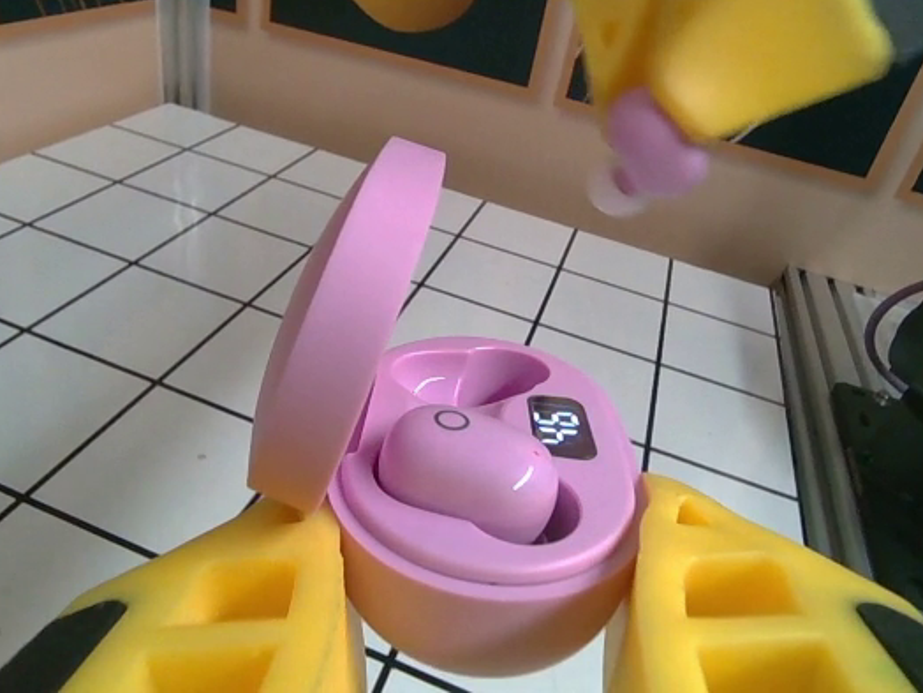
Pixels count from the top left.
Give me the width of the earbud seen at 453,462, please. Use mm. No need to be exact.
13

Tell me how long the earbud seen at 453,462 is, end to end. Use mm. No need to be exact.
21

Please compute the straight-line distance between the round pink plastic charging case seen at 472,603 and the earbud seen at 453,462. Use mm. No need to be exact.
15

